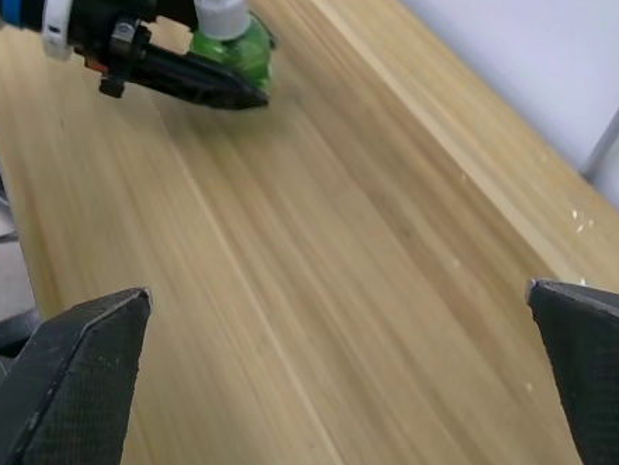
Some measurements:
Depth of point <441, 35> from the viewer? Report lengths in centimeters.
Seen from the camera, point <441, 35> lies at a depth of 39.2 cm.
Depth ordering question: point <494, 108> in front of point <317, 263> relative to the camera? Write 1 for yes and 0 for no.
0
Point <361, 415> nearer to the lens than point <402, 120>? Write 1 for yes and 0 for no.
1
